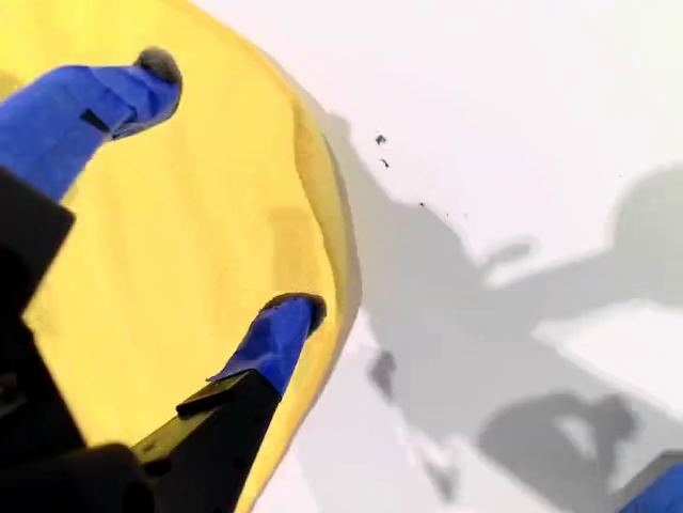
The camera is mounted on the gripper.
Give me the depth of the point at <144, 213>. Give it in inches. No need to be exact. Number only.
9

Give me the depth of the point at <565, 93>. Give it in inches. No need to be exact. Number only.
6

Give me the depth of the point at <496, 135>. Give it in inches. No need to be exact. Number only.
7

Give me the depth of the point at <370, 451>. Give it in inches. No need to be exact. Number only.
8

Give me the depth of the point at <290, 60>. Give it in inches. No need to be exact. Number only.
7

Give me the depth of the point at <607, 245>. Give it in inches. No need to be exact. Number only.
6

